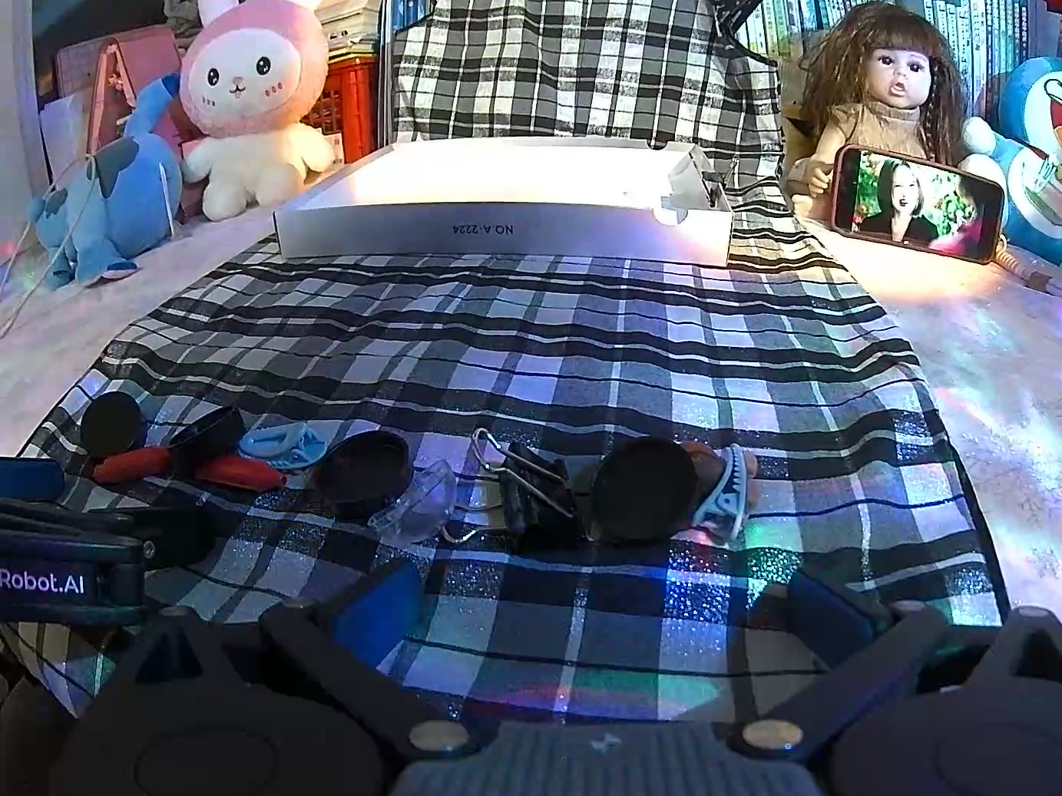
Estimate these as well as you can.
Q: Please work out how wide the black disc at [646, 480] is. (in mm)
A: ~31 millimetres
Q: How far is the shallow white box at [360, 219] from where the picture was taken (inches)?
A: ~12.7 inches
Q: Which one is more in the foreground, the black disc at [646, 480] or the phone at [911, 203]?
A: The black disc
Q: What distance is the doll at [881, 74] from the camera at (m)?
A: ~0.399 metres
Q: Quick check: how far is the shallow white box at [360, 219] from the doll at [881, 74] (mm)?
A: ~451 millimetres
